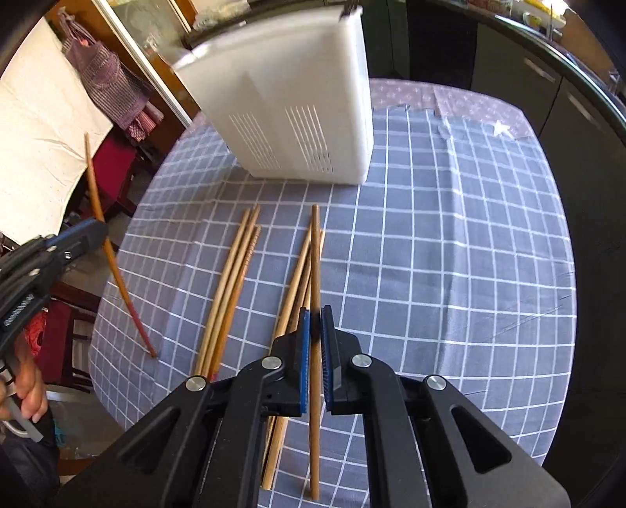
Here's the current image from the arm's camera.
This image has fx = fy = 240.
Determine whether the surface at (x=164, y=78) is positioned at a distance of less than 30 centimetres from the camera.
nope
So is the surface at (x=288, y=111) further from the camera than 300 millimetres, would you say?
nope
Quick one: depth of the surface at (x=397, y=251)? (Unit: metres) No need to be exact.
The distance between the lens and the surface at (x=397, y=251) is 0.19 metres.
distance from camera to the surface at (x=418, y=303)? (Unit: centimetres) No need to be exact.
In this image, the depth of the surface at (x=418, y=303) is roughly 17 centimetres.
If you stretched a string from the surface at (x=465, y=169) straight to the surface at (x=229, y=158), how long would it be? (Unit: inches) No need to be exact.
distance from the surface at (x=465, y=169) to the surface at (x=229, y=158) is roughly 11 inches
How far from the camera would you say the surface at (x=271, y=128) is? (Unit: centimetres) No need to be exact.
Looking through the camera, the surface at (x=271, y=128) is about 18 centimetres away.
